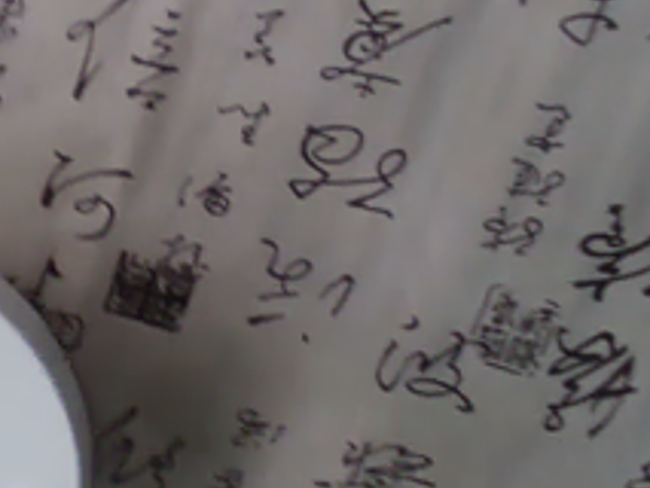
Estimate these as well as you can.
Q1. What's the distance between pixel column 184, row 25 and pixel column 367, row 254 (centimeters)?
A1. about 11.1 cm

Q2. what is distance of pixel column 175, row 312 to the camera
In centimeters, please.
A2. about 53.9 cm

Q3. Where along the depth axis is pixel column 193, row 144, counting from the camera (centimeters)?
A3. about 52.1 cm

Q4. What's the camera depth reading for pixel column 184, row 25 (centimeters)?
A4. about 50.9 cm

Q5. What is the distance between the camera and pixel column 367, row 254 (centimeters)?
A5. about 53.0 cm

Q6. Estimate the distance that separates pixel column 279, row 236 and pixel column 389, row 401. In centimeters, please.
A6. about 7.9 cm

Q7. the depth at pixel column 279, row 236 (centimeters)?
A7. about 52.9 cm

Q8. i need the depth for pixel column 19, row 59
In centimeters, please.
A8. about 51.3 cm

